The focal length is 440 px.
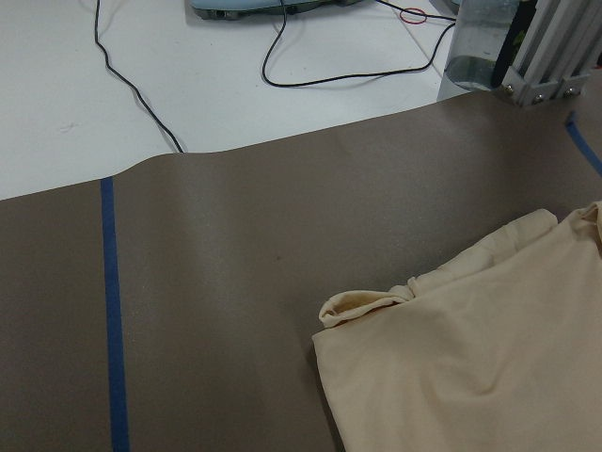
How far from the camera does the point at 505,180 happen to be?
35.7cm

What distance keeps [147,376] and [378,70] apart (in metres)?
0.494

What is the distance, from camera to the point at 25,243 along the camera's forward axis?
0.333 meters

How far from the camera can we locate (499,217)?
1.113ft

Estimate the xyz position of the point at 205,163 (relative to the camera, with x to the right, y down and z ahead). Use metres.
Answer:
(-0.082, -0.056, 0.373)

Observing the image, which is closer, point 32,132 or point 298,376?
point 298,376

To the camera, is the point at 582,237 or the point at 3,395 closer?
the point at 3,395

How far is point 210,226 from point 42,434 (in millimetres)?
170

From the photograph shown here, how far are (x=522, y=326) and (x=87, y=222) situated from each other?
12.86 inches

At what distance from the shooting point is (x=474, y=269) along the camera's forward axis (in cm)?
31.4

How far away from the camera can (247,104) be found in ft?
1.861

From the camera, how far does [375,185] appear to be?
1.174 feet

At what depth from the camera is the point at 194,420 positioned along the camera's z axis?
263 millimetres

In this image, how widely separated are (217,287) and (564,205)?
276 millimetres

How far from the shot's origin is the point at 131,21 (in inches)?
26.58

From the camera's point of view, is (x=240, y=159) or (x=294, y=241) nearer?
(x=294, y=241)

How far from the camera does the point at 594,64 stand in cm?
37.6

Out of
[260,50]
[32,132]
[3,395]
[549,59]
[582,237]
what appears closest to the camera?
[3,395]

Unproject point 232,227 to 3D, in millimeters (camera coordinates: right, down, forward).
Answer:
(-53, -1, 338)

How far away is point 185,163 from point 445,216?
218mm

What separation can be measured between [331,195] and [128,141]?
0.310m

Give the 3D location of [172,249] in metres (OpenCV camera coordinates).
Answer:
(-0.097, 0.015, 0.328)

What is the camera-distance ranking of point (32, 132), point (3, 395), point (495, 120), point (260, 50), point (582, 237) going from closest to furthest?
point (3, 395)
point (582, 237)
point (495, 120)
point (32, 132)
point (260, 50)
